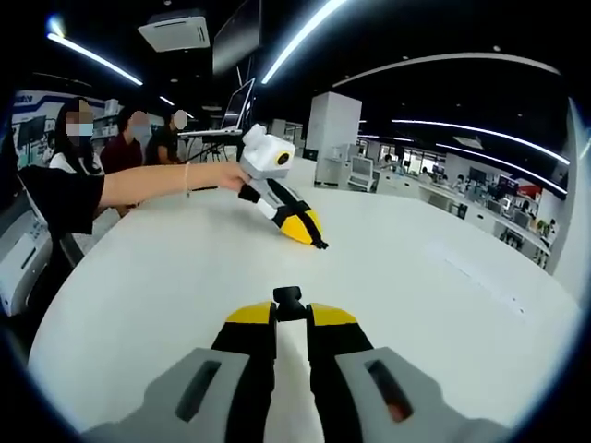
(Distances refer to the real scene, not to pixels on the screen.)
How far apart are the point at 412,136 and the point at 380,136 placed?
1006mm

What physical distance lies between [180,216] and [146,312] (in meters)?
0.232

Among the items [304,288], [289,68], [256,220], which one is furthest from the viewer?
[289,68]

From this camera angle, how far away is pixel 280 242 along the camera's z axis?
27.8 cm

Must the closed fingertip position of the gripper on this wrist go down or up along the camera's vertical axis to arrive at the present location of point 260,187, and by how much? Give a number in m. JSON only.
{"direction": "up", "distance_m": 0.104}

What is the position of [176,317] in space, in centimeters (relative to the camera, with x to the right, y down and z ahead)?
(-9.9, 8.2, 12.6)

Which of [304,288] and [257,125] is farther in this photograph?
[257,125]

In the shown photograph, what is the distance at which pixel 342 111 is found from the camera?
4313 mm

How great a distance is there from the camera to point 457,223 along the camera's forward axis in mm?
521

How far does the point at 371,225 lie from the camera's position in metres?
0.391

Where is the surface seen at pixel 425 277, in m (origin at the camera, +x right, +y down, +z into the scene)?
(0.182, 0.081, 0.219)

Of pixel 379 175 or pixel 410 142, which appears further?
pixel 410 142

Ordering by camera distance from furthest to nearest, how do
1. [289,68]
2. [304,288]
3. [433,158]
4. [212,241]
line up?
[433,158] > [289,68] > [212,241] > [304,288]

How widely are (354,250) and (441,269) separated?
0.156 metres

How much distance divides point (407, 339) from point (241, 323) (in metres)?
0.144

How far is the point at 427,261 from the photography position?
0.854 ft

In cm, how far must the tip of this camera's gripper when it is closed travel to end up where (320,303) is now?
5.2

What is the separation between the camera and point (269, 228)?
319 millimetres

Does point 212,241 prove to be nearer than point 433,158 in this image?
Yes

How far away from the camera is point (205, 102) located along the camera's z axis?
175.64 inches

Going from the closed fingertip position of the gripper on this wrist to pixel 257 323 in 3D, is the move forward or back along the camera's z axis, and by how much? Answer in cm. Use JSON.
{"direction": "back", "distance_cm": 4.3}

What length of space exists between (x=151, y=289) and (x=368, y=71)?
13.565 ft

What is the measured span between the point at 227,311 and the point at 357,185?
337.5cm

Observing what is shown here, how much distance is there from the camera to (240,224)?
1.039ft

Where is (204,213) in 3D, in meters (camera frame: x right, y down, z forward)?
(-0.171, -0.011, 0.341)

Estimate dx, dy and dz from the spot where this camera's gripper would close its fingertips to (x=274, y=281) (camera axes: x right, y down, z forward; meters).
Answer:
(-0.032, 0.009, 0.066)

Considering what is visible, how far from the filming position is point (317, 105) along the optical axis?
15.205 ft
